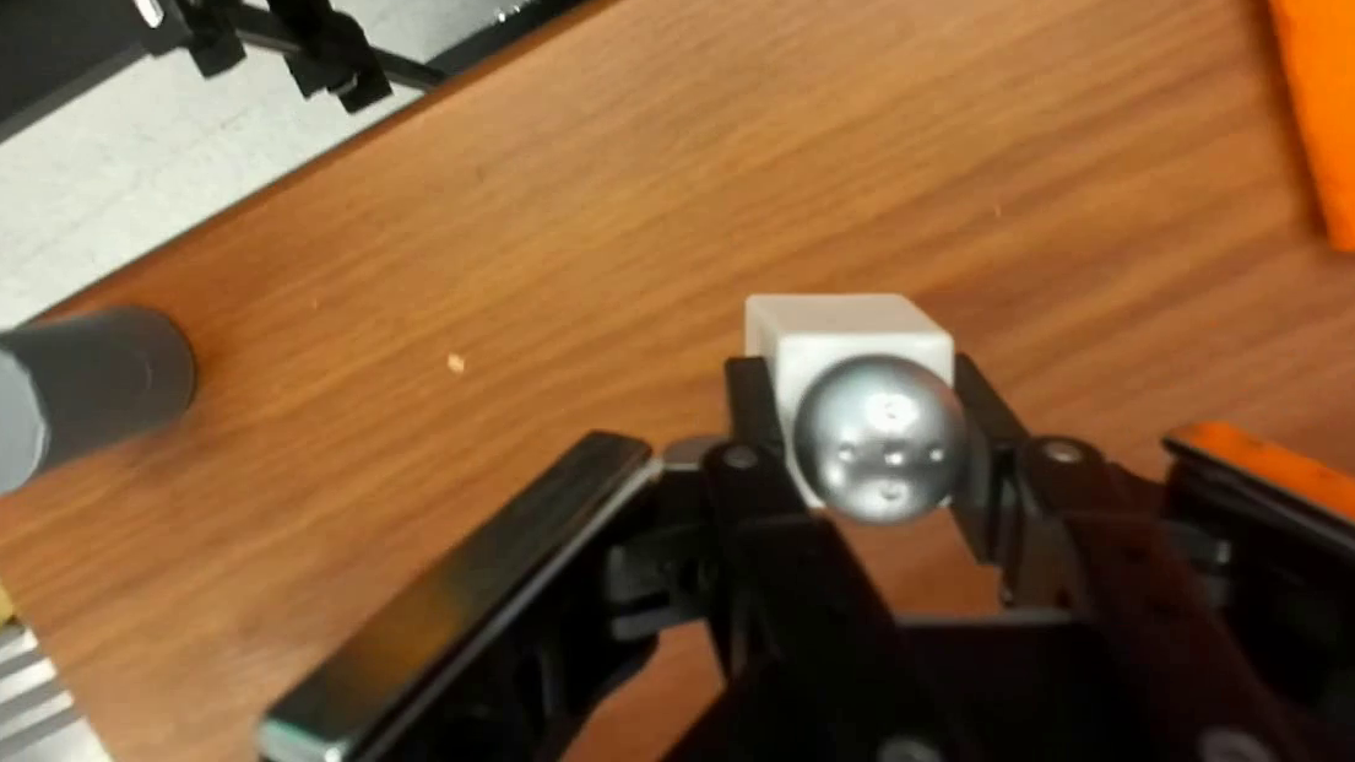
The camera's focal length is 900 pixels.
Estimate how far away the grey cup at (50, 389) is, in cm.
24.7
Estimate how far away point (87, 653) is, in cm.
31.0
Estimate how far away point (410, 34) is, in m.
1.010
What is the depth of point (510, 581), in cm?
9.6
